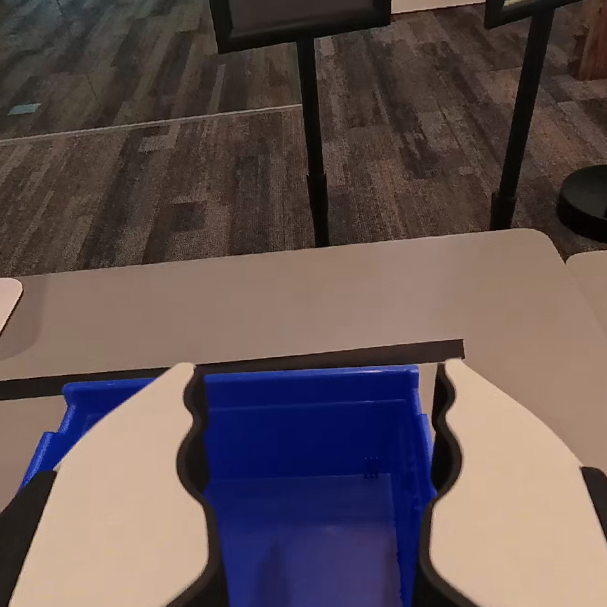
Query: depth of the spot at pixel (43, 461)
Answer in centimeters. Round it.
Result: 27 cm from the camera.
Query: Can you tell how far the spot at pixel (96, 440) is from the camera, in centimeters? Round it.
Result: 10 cm.
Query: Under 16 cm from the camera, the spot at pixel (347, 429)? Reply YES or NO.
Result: NO.
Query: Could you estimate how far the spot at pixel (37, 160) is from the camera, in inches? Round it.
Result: 102 in.
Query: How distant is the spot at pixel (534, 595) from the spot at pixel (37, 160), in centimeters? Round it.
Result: It comes to 291 cm.
